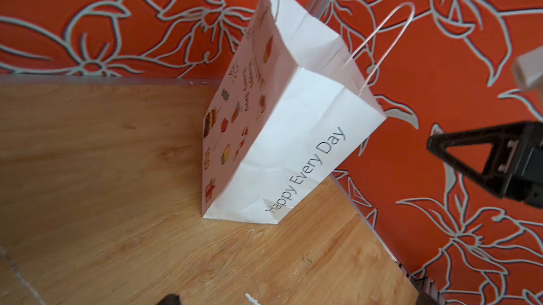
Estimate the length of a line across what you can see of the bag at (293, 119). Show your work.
Actual size ~ 33.7 cm
Opposite edges: (245, 222), (335, 31)
Apparent size = sqrt((335 - 245)**2 + (222 - 31)**2) = 211 px
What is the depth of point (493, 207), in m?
0.538
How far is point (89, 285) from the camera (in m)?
0.250
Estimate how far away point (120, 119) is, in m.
0.376
